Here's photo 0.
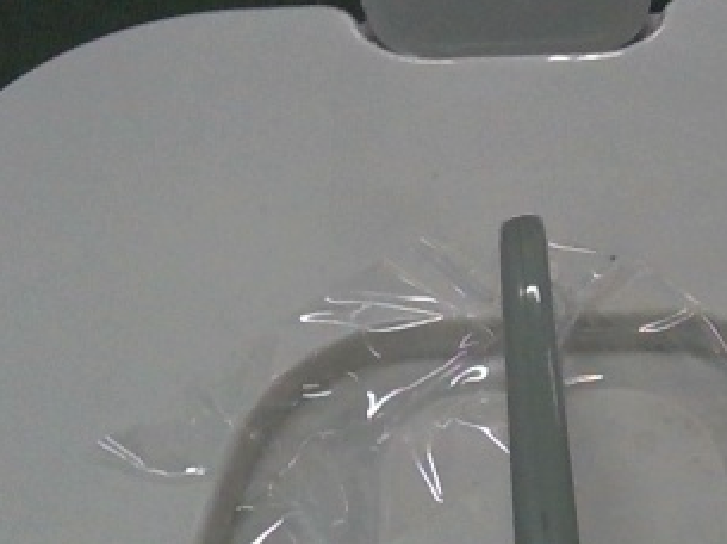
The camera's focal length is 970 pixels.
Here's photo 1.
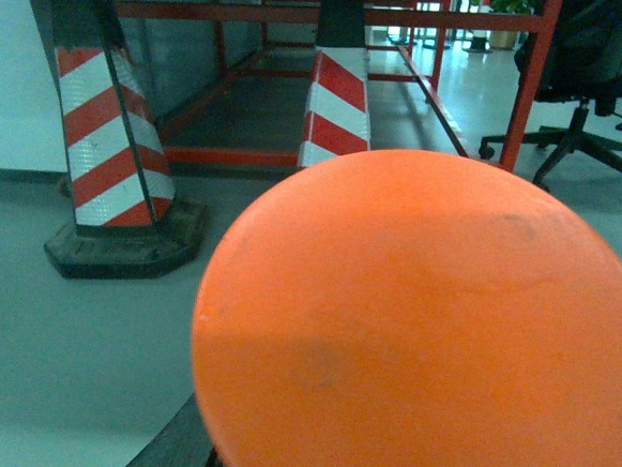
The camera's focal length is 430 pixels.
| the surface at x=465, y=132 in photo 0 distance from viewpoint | 0.188 metres |
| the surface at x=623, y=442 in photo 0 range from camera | 0.138 metres |
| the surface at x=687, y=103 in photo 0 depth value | 0.186 metres |
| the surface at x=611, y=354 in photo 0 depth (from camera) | 0.148 metres |
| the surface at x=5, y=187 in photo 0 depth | 0.191 metres |
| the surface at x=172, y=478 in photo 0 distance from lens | 0.137 metres |
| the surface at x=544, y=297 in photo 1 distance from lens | 0.071 metres |
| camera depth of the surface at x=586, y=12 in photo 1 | 1.251 metres |
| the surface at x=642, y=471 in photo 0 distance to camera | 0.134 metres |
